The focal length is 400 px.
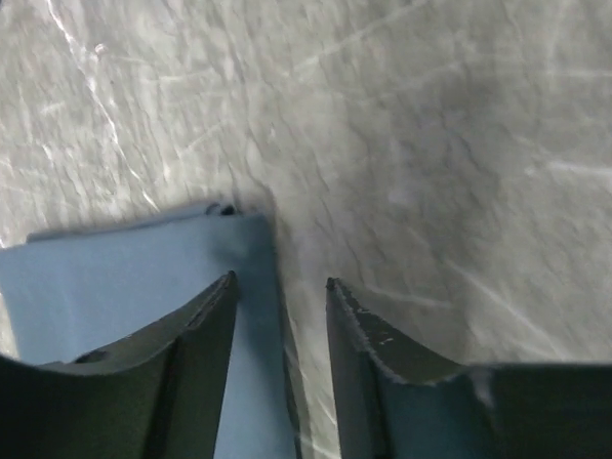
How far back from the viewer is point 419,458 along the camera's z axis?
45 millimetres

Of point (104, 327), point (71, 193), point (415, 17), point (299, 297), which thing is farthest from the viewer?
point (71, 193)

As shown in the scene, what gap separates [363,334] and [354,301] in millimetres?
25

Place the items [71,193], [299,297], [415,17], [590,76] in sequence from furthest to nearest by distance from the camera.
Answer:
[71,193]
[299,297]
[415,17]
[590,76]

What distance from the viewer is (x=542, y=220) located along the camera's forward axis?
0.378 feet

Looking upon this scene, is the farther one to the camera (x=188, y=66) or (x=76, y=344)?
(x=76, y=344)

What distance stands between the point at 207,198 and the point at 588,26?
5.78 inches

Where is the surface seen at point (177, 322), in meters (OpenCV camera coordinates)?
(-0.031, 0.023, 0.097)

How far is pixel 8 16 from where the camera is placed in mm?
262

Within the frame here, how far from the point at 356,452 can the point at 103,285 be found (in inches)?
7.25

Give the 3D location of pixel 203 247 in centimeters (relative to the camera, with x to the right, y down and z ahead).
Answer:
(-4.4, 0.8, 17.0)

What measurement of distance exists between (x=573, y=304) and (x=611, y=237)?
21 millimetres

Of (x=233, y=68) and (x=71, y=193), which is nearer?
(x=233, y=68)

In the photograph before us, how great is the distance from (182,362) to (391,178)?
0.091 metres

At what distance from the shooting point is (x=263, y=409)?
0.166 m

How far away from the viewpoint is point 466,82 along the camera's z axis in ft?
0.400

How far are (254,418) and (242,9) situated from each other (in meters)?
0.168

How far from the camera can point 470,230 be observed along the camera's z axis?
0.413ft

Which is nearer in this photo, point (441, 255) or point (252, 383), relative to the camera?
point (441, 255)

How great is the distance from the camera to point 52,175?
256mm

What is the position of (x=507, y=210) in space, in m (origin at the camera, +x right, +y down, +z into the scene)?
(0.060, -0.006, 0.120)

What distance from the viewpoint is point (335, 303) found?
116 millimetres

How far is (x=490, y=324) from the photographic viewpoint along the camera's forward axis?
4.95 inches
